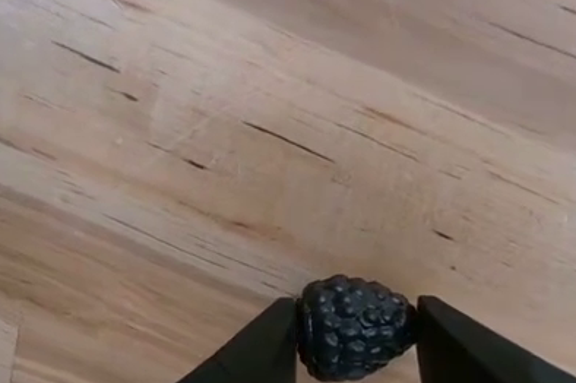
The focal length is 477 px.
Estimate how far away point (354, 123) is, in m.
0.098
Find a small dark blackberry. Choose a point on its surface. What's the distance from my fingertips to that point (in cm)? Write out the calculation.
Where the fingertips would meet: pixel (363, 316), depth ≈ 10.9 cm
Small dark blackberry: pixel (351, 327), depth ≈ 9.7 cm
Forward = object depth - fingertip depth = 9.7 - 10.9 = -1.2 cm
Right of the fingertips ≈ -0.4 cm
Down from the fingertips ≈ 0.0 cm
Distance = √(forward² + right² + down²) = √((-1.2)² + (-0.4)² + 0.0²) = 1.3 cm
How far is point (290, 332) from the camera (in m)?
0.088
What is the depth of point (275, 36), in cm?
9.3
